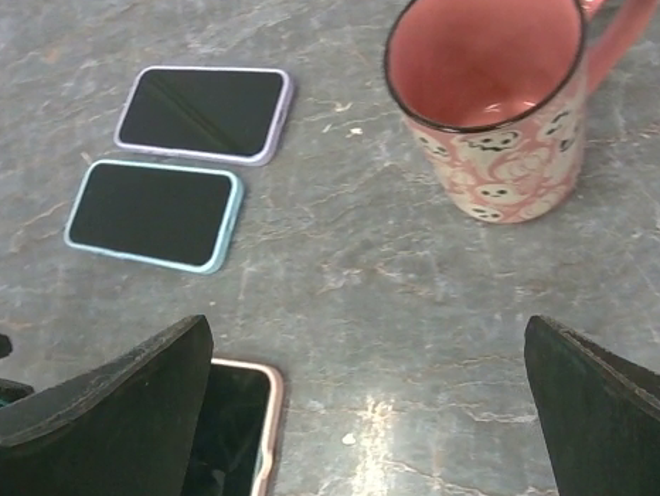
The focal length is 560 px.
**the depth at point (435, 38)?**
26.6 cm.

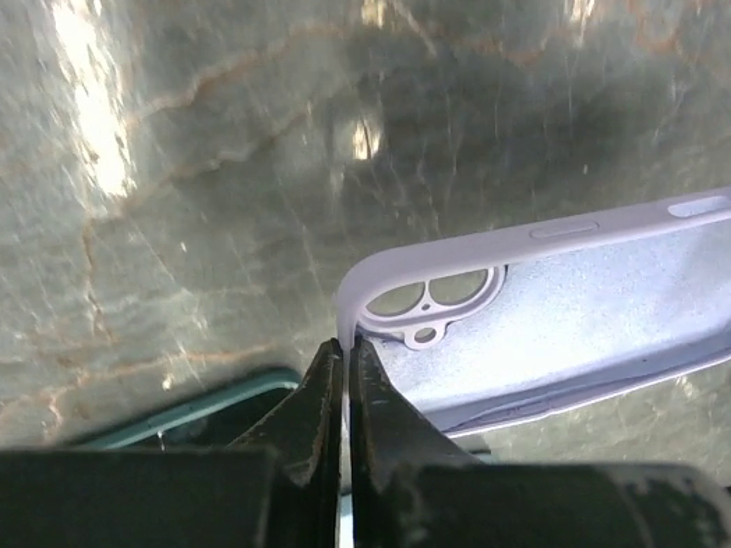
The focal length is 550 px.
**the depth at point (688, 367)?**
18.9 cm.

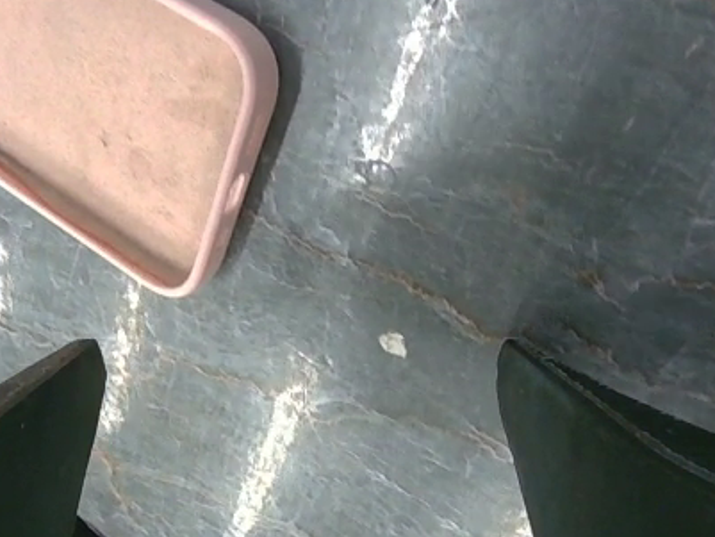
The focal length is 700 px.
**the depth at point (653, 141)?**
12.9 cm.

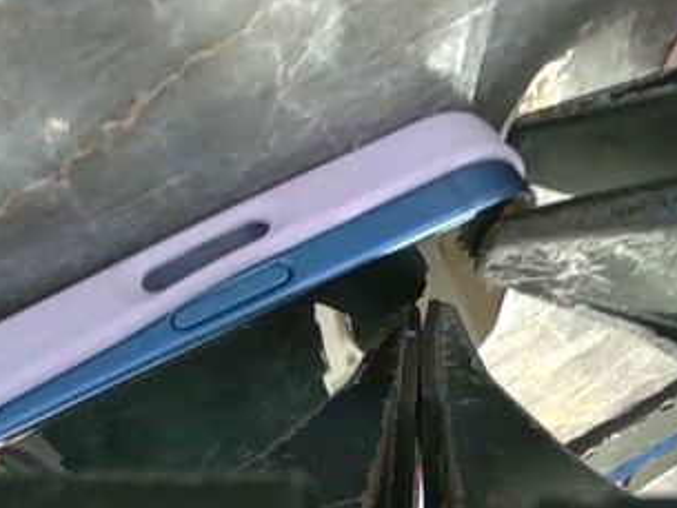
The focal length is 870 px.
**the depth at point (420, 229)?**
12.7 cm.

